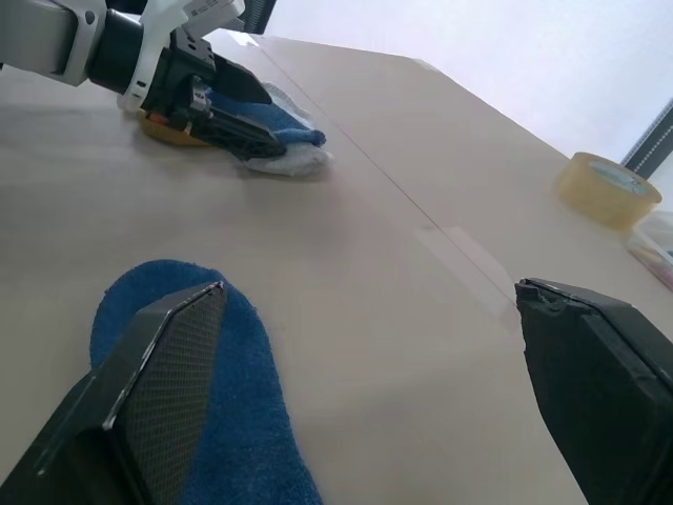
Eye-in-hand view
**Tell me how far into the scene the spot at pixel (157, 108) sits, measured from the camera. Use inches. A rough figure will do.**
12 in

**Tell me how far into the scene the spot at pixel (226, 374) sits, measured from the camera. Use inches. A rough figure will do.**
8 in

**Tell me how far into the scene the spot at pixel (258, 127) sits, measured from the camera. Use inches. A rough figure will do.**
13 in

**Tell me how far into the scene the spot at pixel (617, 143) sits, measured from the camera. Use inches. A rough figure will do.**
31 in

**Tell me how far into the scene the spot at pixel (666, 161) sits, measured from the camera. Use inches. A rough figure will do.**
29 in

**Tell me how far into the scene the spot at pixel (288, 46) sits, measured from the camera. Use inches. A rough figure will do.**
27 in

